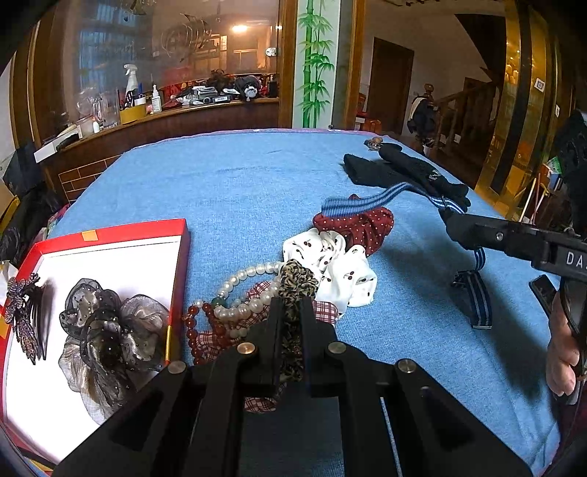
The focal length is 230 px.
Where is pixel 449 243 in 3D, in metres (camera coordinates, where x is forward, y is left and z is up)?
(0.251, -0.213, 0.002)

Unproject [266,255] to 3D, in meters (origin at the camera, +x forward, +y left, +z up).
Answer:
(0.221, 0.025, -0.009)

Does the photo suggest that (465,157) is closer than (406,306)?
No

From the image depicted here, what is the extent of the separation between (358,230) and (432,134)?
121.84 inches

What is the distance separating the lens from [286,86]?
0.65 meters

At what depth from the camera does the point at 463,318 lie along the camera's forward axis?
6.50 inches

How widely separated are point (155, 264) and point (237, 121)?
0.66 meters

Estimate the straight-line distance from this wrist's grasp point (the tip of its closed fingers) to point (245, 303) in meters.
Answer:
0.04

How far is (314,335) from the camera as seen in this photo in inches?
3.46

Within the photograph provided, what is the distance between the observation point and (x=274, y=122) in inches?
28.63

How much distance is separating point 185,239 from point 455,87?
194.44 inches

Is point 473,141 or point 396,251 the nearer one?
point 396,251

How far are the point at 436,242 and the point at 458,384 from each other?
185 millimetres

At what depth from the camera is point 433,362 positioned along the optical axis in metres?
0.14

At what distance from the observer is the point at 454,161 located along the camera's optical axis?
220.6 cm

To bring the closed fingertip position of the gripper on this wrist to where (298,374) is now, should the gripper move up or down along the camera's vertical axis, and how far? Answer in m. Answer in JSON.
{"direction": "down", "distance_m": 0.036}

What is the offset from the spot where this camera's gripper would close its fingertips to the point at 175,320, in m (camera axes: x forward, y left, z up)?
(0.006, 0.082, -0.018)

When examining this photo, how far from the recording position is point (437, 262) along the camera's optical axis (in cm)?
22.3

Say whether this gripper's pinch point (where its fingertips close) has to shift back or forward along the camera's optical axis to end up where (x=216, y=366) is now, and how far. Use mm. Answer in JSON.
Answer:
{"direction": "back", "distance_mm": 63}

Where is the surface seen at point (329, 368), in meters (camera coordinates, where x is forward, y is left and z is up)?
(0.072, -0.013, -0.044)

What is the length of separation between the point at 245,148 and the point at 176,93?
560 millimetres

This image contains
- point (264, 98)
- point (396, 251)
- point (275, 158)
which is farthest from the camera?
point (264, 98)

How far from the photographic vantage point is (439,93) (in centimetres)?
289.2

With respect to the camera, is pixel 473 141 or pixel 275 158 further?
pixel 473 141

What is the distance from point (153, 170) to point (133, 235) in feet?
0.80

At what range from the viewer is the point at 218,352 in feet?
0.40

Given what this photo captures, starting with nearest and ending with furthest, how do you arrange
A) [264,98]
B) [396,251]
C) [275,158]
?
[396,251]
[275,158]
[264,98]
